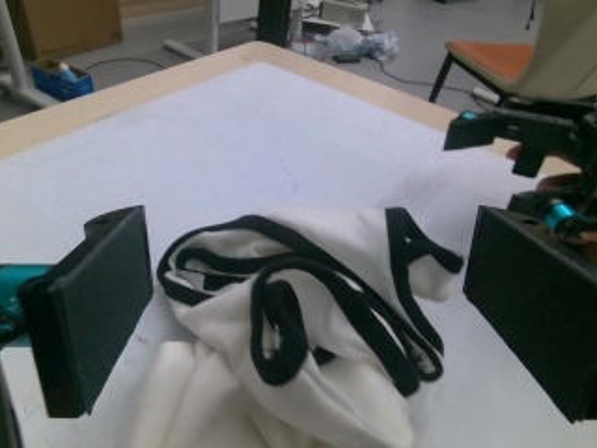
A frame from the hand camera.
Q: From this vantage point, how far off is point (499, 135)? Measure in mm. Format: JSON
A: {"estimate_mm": 308}
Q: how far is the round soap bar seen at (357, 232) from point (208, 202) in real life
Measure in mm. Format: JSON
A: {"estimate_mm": null}
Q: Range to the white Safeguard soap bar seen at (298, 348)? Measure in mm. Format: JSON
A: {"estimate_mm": null}
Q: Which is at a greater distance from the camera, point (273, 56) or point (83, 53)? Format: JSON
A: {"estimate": "point (83, 53)"}
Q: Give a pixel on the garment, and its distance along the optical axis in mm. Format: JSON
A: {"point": [325, 400], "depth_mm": 159}
